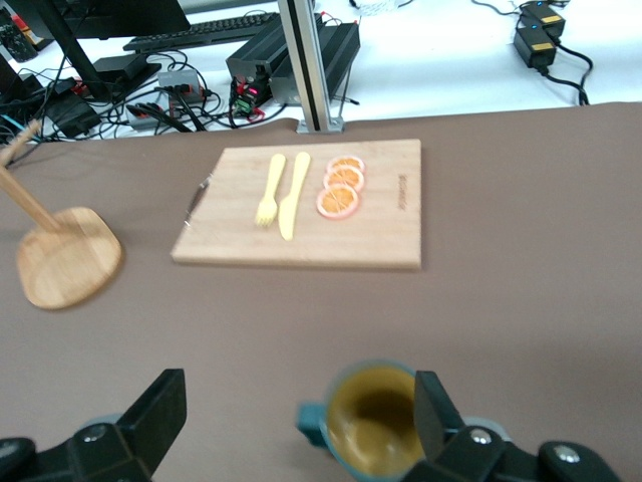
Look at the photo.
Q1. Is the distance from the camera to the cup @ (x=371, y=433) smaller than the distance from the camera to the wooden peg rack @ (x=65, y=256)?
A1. yep

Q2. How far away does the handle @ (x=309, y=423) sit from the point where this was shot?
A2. approximately 30.2 centimetres

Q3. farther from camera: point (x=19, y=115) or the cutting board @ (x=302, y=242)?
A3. point (x=19, y=115)

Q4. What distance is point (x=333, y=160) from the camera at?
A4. approximately 59.2 centimetres

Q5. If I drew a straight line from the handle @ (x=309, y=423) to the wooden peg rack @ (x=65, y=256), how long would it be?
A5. approximately 47.7 centimetres

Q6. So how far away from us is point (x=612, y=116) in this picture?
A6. approximately 57.4 centimetres

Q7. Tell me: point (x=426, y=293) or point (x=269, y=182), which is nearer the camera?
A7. point (x=426, y=293)

